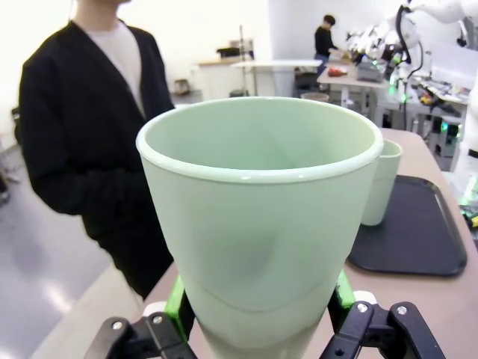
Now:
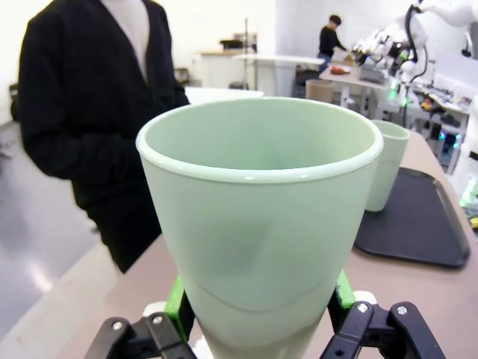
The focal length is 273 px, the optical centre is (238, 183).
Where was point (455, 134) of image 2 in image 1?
[457, 124]
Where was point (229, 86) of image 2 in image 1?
[230, 94]
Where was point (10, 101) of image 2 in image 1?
[14, 125]
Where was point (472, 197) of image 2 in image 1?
[473, 194]
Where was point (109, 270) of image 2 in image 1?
[125, 292]
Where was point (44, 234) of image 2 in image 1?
[58, 257]
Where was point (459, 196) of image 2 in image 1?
[461, 194]
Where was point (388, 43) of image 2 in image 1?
[381, 46]
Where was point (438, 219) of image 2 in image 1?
[435, 227]
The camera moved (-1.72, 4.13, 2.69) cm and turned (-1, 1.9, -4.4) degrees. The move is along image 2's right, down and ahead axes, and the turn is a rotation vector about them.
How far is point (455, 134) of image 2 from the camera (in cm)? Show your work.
Same point in image 1: (457, 124)
Lens distortion: too large to triangulate
Depth: about 243.1 cm
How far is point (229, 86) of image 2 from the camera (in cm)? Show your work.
Same point in image 1: (230, 94)
Lens distortion: small
Without the rotation = (230, 94) rotated by (1, -1.9, 4.4) degrees = (228, 88)
Shift in y = 88 - 86 = 2 px, too small to triangulate
Depth: about 377.9 cm
